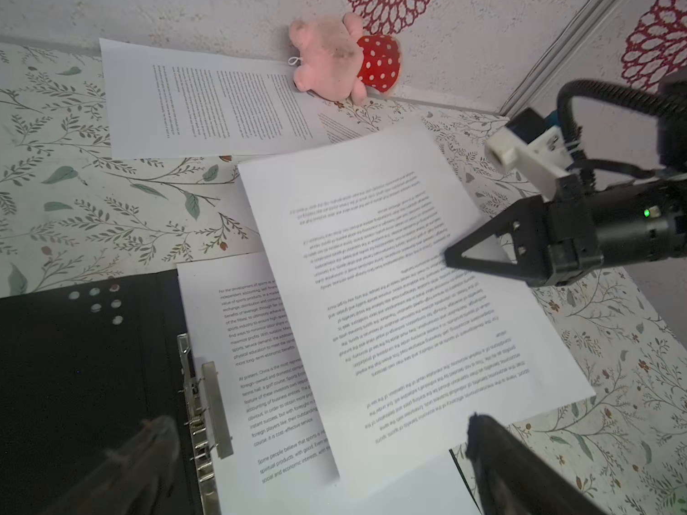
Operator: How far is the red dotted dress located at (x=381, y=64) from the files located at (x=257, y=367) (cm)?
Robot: around 49.0 cm
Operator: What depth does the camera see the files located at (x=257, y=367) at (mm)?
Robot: around 278 mm
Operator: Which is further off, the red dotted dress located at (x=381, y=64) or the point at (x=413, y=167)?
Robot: the red dotted dress located at (x=381, y=64)
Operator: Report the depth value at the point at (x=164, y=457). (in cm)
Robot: around 8.2 cm
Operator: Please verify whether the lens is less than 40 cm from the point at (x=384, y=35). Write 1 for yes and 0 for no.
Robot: 0
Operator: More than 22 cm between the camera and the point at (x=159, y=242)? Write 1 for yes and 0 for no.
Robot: 1
